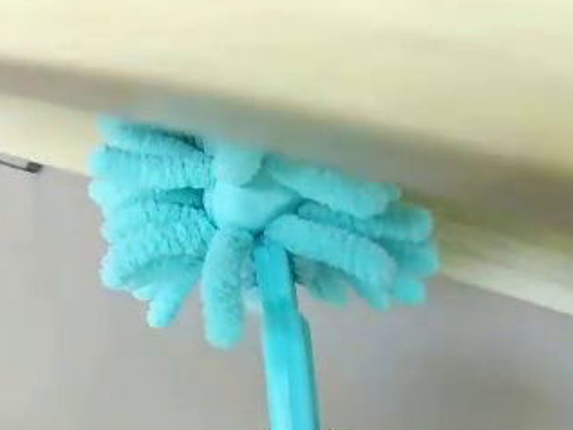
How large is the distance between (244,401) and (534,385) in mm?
173

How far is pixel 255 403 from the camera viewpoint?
38.5 cm

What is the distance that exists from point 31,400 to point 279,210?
385 millimetres

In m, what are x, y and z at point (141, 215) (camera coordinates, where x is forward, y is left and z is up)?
(0.125, 0.028, 0.000)

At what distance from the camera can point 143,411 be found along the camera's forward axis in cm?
40.6

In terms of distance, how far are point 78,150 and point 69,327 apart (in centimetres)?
21.9

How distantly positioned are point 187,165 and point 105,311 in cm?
32.4

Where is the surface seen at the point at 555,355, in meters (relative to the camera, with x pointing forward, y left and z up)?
(0.336, -0.150, -0.075)

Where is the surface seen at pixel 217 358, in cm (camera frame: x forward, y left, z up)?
(39.5, 4.3, -8.9)

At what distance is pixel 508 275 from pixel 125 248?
12.6 cm

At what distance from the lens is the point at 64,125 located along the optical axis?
25.4 centimetres

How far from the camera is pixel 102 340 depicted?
422 millimetres

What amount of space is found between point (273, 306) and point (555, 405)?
276 millimetres

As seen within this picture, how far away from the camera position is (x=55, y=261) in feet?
1.447

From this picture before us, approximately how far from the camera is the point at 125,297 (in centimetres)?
42.0

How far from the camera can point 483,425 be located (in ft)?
1.124

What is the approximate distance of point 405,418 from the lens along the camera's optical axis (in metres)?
0.356

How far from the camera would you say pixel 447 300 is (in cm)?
35.9
